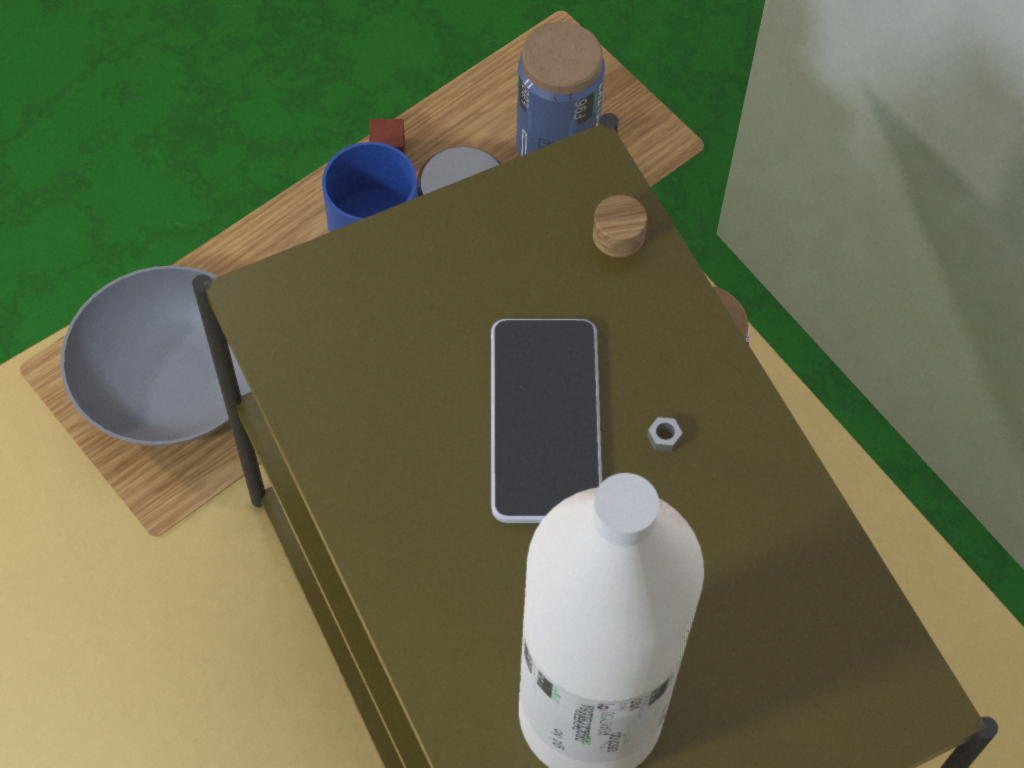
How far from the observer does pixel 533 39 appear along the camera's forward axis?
1631 mm

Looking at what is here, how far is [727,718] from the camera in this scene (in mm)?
1122

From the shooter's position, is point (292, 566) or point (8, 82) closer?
point (292, 566)

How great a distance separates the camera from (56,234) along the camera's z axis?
246.6 cm

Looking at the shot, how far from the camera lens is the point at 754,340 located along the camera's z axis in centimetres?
166.0

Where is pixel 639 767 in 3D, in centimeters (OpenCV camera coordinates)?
(7.6, 23.0, 110.7)

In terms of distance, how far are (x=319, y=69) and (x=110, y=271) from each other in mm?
423

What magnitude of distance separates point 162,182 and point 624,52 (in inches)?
26.53

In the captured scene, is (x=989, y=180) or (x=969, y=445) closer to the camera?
(x=989, y=180)

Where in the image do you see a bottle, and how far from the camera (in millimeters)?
(605, 624), 888 millimeters

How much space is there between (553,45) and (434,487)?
577 mm

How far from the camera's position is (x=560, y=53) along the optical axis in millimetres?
1624

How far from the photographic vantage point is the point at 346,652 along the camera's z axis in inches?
59.14

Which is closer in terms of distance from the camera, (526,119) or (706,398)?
(706,398)

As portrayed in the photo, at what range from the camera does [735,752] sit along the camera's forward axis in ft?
3.65

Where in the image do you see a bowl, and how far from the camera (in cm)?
[145, 360], 163.5 cm

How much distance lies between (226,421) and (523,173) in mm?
404

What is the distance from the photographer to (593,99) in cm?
164.3

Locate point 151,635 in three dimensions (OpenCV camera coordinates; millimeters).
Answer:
(-298, 208, 1523)
